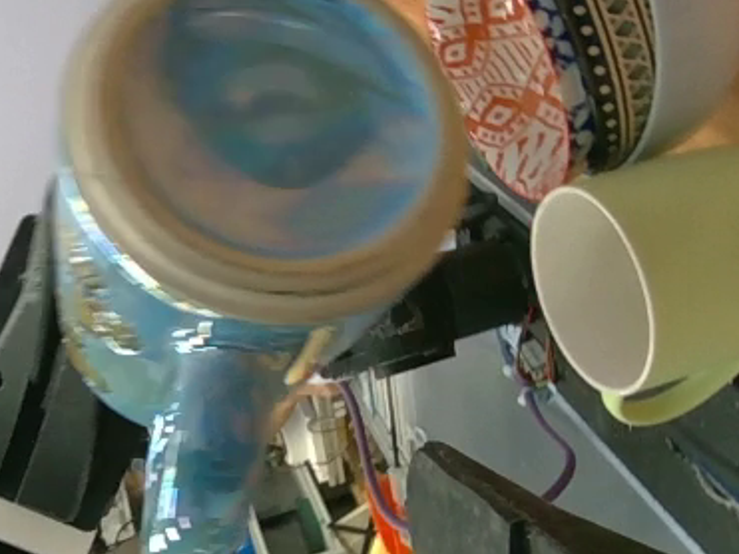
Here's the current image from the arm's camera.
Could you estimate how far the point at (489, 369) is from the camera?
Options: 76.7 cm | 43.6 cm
76.7 cm
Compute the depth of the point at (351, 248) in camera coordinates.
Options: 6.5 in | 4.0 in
6.5 in
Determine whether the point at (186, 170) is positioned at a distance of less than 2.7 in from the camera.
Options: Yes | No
No
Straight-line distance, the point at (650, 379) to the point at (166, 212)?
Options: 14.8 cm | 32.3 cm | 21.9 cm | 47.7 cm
21.9 cm
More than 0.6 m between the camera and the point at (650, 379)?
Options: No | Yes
No
